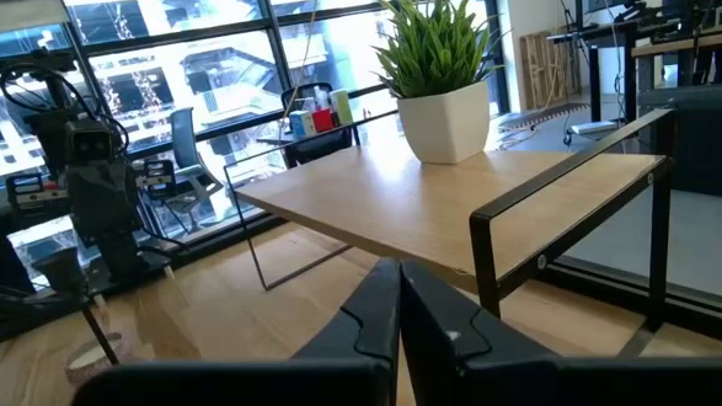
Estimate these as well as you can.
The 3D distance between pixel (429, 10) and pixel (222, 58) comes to 3590 mm.
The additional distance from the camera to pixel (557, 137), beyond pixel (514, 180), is 3175 mm.
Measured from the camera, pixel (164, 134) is 3432 mm away.
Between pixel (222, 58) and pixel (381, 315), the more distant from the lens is pixel (222, 58).
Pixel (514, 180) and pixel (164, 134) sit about 3657 mm from each other.
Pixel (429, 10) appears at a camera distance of 362 mm.
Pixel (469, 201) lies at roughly 288 mm from the camera.
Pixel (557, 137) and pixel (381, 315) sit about 3871 mm from each other.
